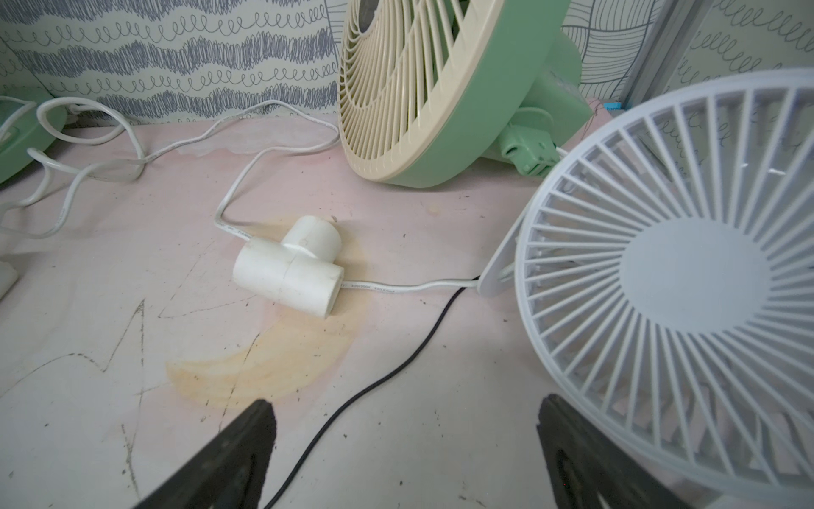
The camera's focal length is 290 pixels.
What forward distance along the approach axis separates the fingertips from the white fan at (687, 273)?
2.3 centimetres
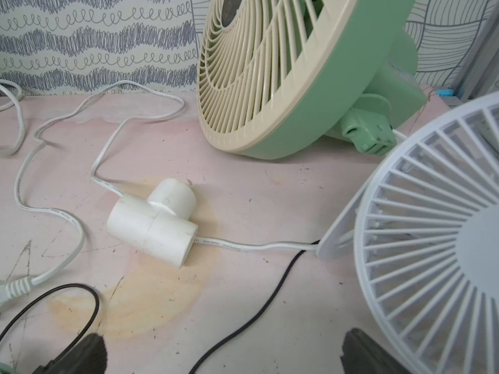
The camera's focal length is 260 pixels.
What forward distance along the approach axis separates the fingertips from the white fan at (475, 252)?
2.5 centimetres
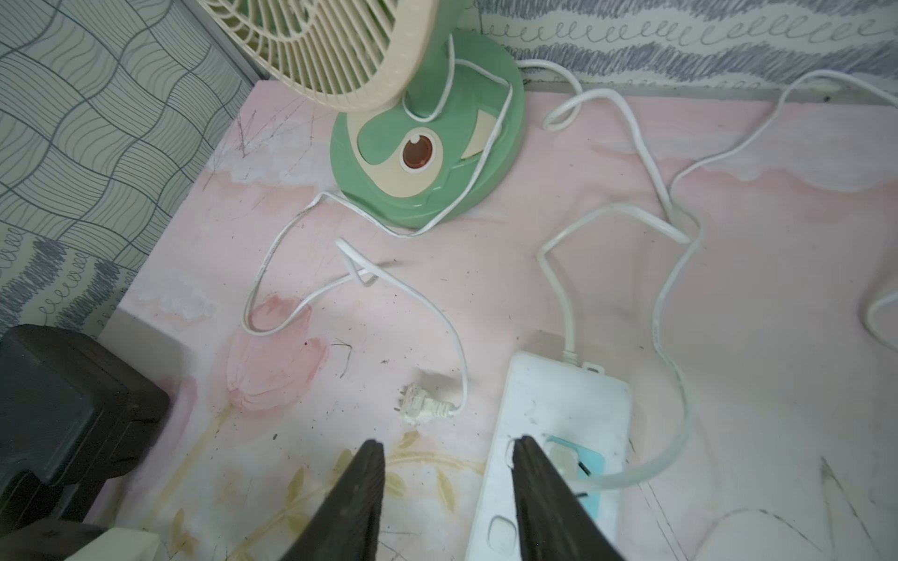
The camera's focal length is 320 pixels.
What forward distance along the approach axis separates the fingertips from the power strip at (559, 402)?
8.6 centimetres
